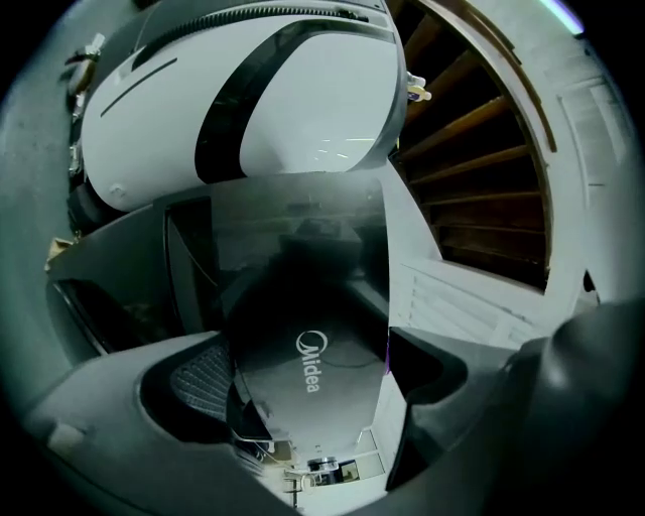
(1) closer one? the point at (459, 239) / the point at (341, 157)
Format: JSON
Solution: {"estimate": "point at (341, 157)"}
(2) how far the point at (341, 157) from the point at (413, 293)
Report lengths in centimeters. Format: JSON
Solution: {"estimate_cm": 296.0}
(3) What is the Euclidean distance between the point at (254, 120) and the point at (370, 133) in centimeters? Format: JSON
Solution: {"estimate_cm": 22.3}
(4) i need the depth for the point at (447, 162)
Report lengths in centimeters. Format: JSON
Solution: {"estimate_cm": 89.0}
(5) What's the z-distance of the point at (413, 293) from the camera in centimeters? Format: JSON
Solution: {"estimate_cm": 254.8}
(6) What distance separates the point at (447, 162) from the point at (357, 119) in centimeters? Format: JSON
Solution: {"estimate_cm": 125.7}
(7) What's the depth to the point at (357, 119) in centimeters? Format: JSON
Solution: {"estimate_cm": 22.8}
